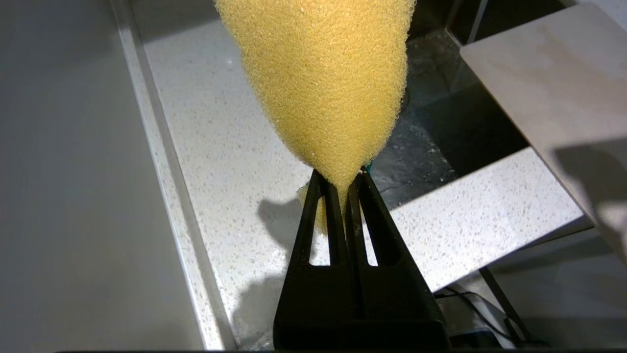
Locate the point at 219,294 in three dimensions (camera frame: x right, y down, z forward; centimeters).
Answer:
(-10.1, 12.1, 34.0)

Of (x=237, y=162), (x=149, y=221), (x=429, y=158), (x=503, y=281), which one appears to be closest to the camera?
(x=149, y=221)

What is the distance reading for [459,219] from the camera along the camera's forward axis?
379 mm

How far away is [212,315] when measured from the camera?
1.001ft

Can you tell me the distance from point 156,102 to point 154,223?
0.589ft

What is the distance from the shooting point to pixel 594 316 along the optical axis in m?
0.742

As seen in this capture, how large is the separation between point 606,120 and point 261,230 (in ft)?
1.638

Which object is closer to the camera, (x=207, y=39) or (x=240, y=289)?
(x=240, y=289)

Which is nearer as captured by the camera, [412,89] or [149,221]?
[149,221]

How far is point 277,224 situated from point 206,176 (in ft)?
0.348

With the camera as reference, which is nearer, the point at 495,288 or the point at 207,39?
the point at 207,39

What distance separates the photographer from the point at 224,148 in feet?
1.305

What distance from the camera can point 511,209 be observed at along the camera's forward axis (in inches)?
15.08

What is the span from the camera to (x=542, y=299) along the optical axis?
89.4 centimetres

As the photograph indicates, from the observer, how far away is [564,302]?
0.818 m

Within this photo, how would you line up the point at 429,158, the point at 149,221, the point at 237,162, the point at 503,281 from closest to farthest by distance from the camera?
1. the point at 149,221
2. the point at 237,162
3. the point at 429,158
4. the point at 503,281

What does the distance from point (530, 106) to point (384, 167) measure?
26.6cm

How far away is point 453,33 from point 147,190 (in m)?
0.758

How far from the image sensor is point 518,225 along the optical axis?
37.5 cm

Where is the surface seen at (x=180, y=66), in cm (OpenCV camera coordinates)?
(-18.6, -15.8, 44.0)

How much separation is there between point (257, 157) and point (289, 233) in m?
0.103

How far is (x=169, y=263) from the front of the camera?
0.295 m

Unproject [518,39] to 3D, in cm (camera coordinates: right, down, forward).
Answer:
(32.5, -22.5, 50.2)
